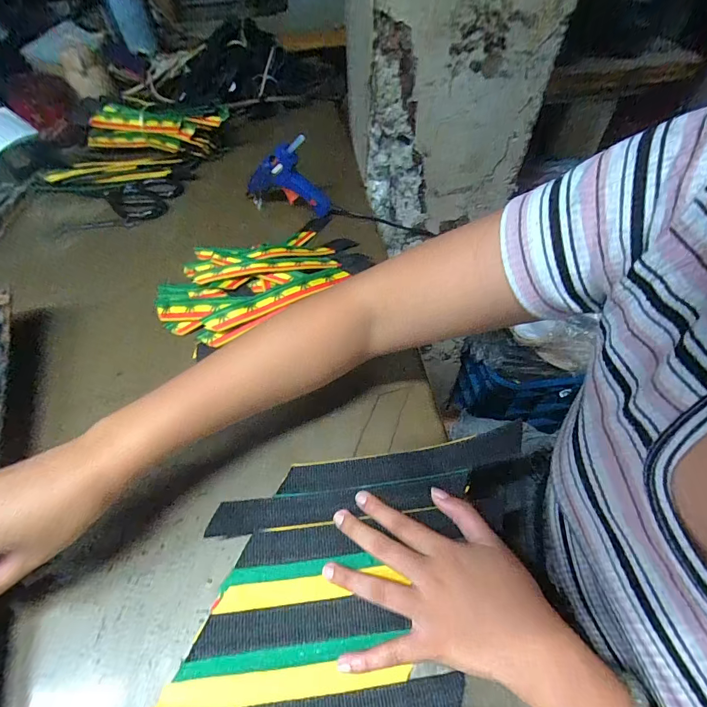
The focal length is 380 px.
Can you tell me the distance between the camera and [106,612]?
0.29m

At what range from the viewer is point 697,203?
0.560 feet

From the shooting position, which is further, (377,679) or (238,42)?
(238,42)

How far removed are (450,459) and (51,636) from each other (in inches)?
13.12

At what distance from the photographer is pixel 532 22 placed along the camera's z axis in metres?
0.41

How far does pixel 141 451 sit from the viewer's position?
10.11 inches

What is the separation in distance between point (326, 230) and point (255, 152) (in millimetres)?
246

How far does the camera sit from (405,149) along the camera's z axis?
495mm

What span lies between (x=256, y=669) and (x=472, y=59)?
60.5 cm

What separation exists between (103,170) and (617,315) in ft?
2.66

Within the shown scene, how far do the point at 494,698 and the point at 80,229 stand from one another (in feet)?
2.48

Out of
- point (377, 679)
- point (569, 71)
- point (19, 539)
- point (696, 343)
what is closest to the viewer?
point (696, 343)

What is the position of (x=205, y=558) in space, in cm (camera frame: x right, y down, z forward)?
(-11.9, 16.4, 30.6)

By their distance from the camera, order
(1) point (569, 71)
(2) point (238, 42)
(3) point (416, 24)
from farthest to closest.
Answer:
(2) point (238, 42) → (1) point (569, 71) → (3) point (416, 24)

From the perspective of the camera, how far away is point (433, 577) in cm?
26.6

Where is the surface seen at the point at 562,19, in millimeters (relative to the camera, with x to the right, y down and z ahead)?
(225, -360, 412)

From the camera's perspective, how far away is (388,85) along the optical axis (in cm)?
44.0

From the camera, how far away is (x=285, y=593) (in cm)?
28.7

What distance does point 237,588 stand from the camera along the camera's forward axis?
0.939 feet

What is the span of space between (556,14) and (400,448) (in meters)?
0.48

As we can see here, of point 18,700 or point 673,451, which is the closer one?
point 673,451

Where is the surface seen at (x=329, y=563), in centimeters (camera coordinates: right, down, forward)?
(-1.9, 16.1, 29.2)

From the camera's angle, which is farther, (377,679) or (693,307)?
(377,679)
